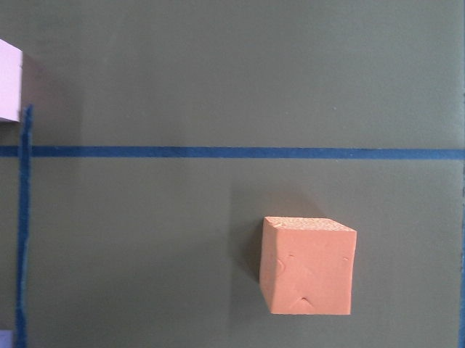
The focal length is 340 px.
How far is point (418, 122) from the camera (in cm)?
29.6
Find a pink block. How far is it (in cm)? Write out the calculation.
Pixel: (10, 54)
Edge pixels: (11, 45), (11, 120)
Size in pixels = 120 − 45 = 75 px
Actual size ≈ 5.9 cm
Distance = focal length × actual size / size in pixels = 340 × 5.9 / 75 = 26.7 cm
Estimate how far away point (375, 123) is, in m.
0.292
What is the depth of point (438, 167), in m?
0.301
